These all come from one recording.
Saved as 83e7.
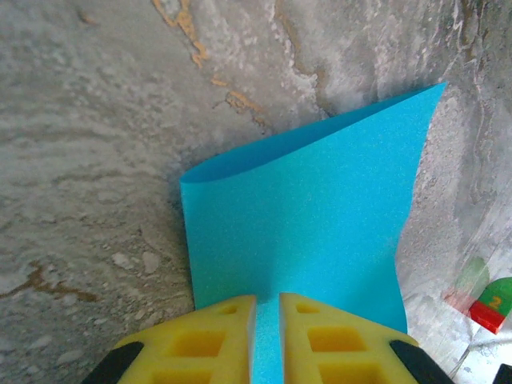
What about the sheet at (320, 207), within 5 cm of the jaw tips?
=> Yes.
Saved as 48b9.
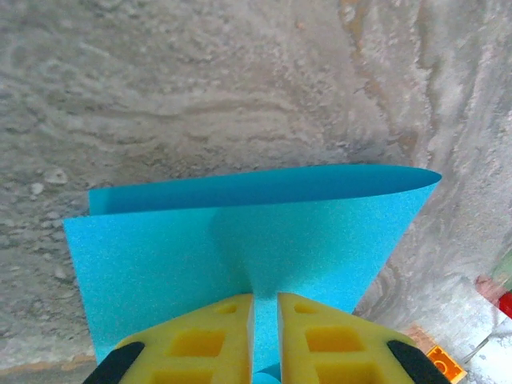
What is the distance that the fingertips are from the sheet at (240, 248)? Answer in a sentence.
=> The Euclidean distance from the gripper fingertips to the sheet at (240, 248) is 2.5 cm.
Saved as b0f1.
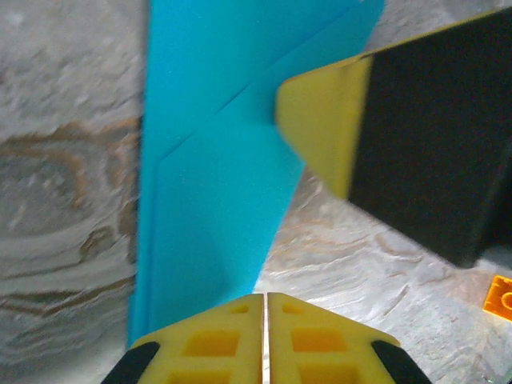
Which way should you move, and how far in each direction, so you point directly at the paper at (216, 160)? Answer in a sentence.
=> Pointing the fingers straight at the paper at (216, 160) calls for a shift of 1.5 cm to the left and 3.9 cm up.
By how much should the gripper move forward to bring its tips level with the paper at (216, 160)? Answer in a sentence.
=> Projected onto the approach axis, the distance from the fingertips to the paper at (216, 160) comes to 2.3 cm.
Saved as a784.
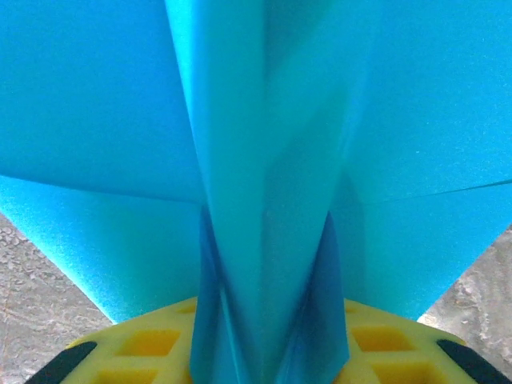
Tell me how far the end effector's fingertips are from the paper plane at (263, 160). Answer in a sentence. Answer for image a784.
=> Measured from the fingertips, the paper plane at (263, 160) is 4.9 cm away.
